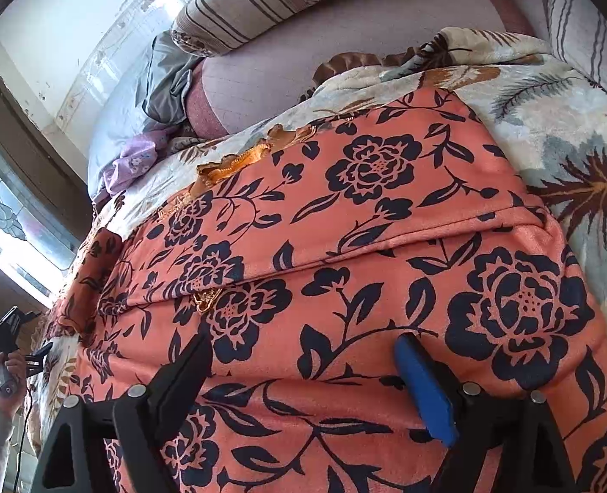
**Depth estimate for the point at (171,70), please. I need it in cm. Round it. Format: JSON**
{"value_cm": 48}

